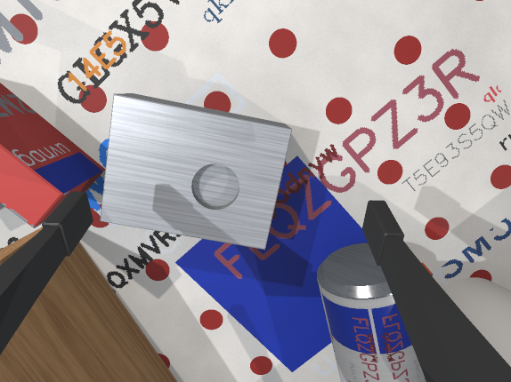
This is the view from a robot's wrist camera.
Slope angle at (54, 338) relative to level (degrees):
90
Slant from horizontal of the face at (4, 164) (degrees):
0
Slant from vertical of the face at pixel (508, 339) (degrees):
2
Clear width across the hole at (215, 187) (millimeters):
24
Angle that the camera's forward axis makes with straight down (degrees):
16
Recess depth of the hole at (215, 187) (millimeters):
5
